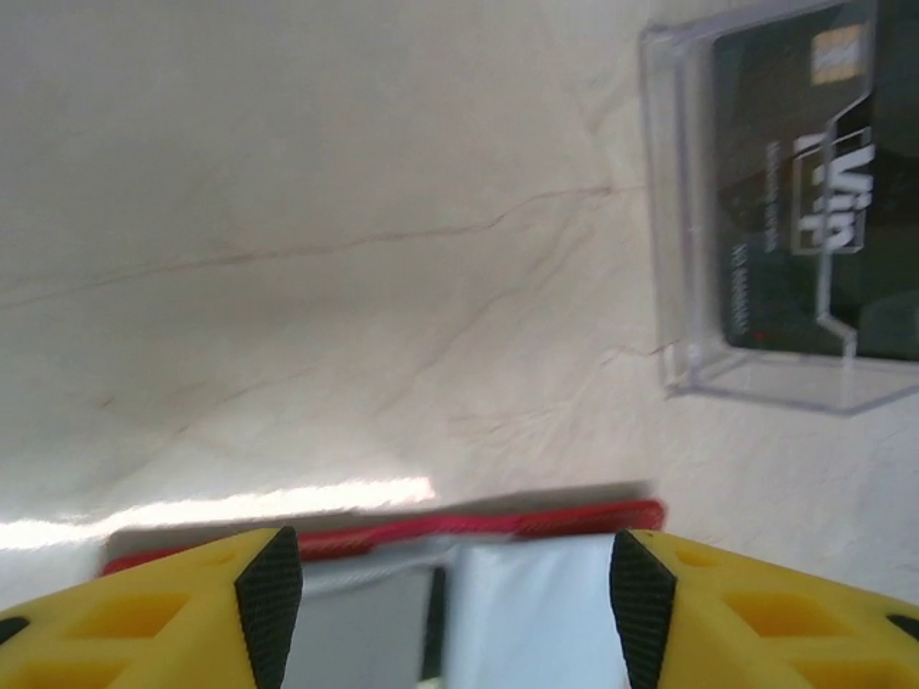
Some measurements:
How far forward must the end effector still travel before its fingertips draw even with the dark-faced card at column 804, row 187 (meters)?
0.07
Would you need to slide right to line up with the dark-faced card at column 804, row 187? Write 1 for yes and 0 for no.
1
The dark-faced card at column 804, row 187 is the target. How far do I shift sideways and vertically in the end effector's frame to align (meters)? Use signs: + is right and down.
(0.09, -0.05)
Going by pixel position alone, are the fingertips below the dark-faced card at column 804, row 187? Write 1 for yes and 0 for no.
1
